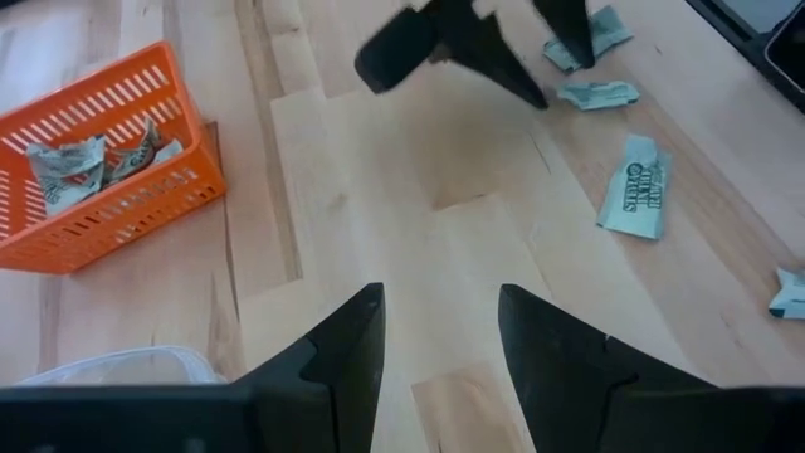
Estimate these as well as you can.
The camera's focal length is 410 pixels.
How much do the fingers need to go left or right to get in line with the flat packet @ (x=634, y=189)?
0.122 m right
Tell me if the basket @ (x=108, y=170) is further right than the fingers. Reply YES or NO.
NO
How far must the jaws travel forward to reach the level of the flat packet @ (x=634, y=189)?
0.133 m
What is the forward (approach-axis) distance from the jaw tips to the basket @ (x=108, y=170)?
0.194 m
